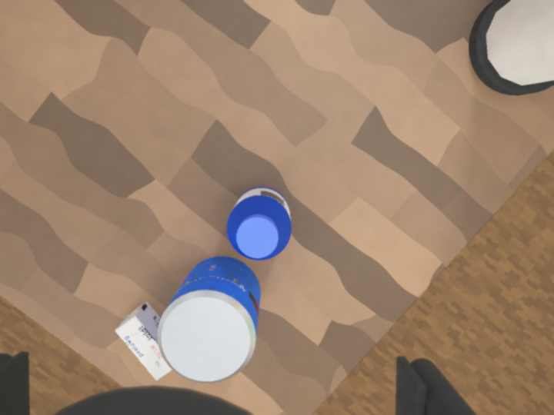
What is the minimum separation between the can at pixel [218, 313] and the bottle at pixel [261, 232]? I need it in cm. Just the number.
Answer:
2.4
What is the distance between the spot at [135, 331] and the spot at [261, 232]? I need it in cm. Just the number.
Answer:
17.0
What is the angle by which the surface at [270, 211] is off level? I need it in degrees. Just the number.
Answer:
61
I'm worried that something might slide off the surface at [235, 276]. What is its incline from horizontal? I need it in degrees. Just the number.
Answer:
90
